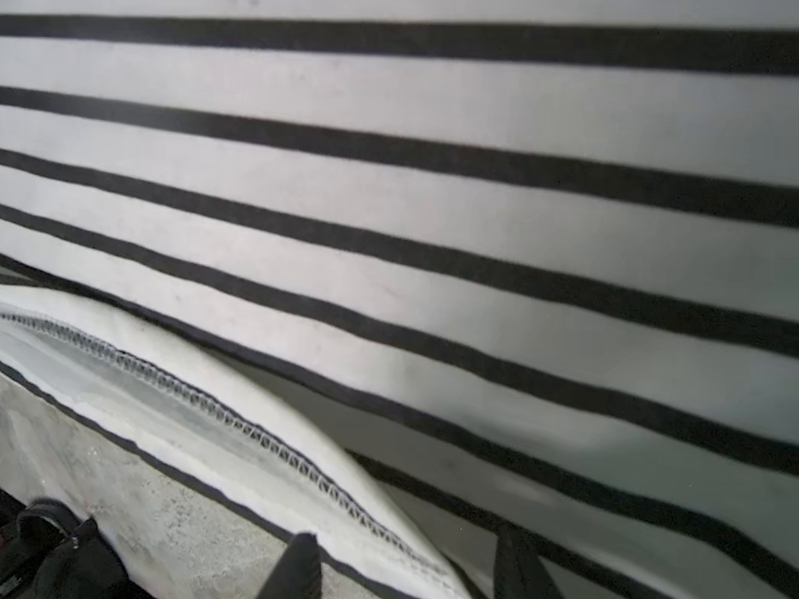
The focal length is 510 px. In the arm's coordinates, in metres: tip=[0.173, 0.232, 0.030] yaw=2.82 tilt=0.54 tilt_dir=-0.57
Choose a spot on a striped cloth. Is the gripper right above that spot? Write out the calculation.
Striped cloth: at (600, 140)
Spot straight below the gripper: (454, 473)
Gap right in the image ≈ 0.023 m
Gap up in the image ≈ 0.071 m
Image right, in the arm's axes = (cos(yaw), sin(yaw)) = (cos(2.82), sin(2.82)) = (-0.949, 0.316)
Image up, in the arm's axes = (-sin(yaw), cos(yaw)) = (-0.316, -0.949)
Move = gap right × image right + gap up × image up = 0.023 × (-0.949, 0.316) + 0.071 × (-0.316, -0.949) = (-0.044, -0.060) m
Goal = tip + move = (0.173, 0.232) + (-0.044, -0.060) = (0.129, 0.172) m
Distance to move = √((-0.044)² + (-0.060)²) = 0.074 m
Lined up (within 0.02 m)? 0.074 ≥ 0.02, so no
